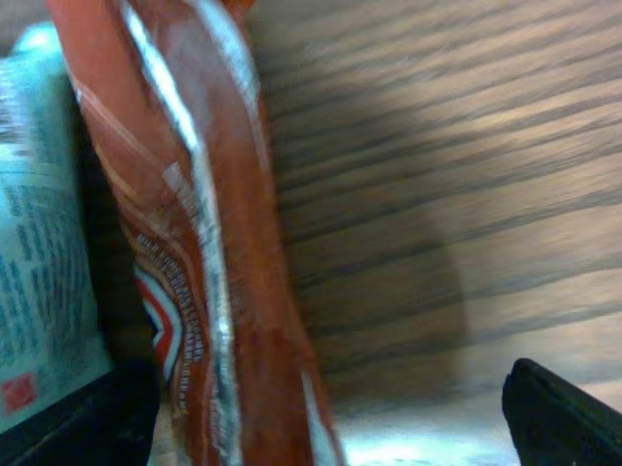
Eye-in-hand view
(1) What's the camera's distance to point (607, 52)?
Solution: About 116 mm.
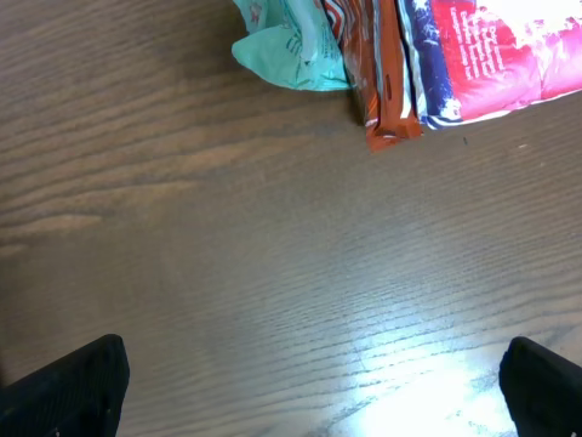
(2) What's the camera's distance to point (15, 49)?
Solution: About 284 mm.
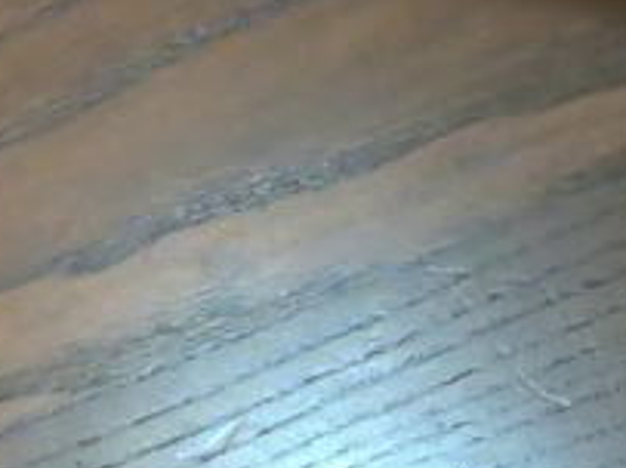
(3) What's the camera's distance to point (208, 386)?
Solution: About 179 mm.
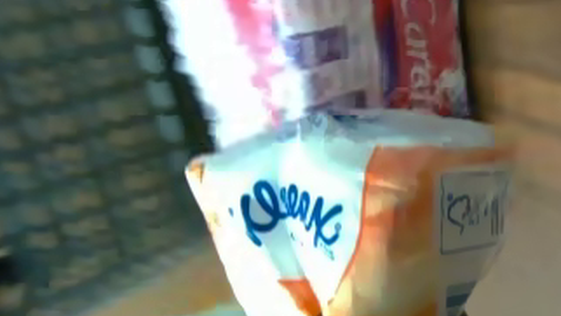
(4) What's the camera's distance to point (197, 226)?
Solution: About 625 mm.
